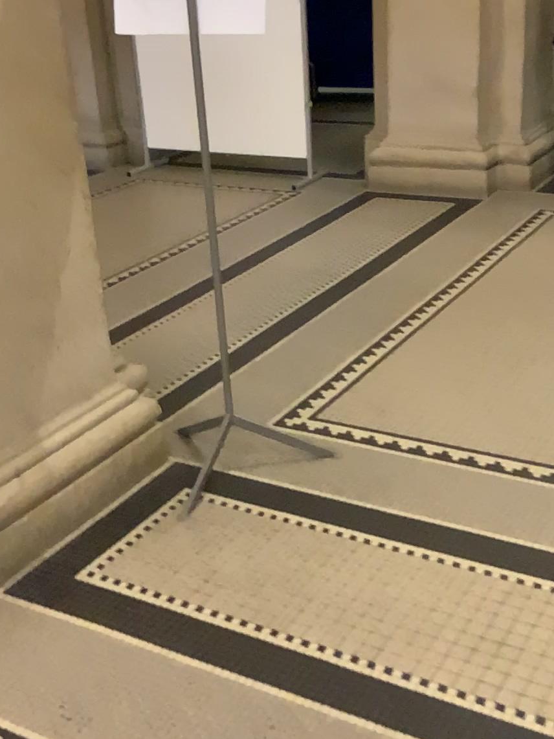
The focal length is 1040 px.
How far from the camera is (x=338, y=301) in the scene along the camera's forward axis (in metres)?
4.25

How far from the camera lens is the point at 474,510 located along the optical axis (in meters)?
2.73

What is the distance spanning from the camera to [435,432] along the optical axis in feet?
10.3

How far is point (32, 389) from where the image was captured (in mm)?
2680

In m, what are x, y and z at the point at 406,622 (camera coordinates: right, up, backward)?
(0.29, -0.57, -2.32)

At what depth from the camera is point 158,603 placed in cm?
245

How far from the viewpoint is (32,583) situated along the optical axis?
2559 mm

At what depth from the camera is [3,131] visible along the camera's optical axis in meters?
2.45

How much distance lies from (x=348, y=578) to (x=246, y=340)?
5.17ft

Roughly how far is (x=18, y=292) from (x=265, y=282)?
2028mm

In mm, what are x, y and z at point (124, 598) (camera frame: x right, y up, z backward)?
(-365, -548, -2478)

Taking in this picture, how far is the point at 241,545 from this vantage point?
8.76 ft

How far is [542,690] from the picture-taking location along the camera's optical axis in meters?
2.07

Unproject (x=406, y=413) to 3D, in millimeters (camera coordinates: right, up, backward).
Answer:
(410, -140, -3280)
